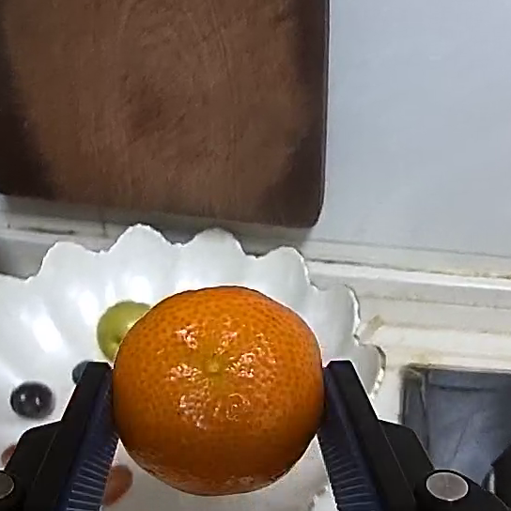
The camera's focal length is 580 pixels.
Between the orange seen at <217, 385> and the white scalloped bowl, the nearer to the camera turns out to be the orange.
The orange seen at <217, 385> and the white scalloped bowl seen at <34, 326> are 33.8 cm apart.
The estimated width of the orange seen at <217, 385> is 4.0 cm.
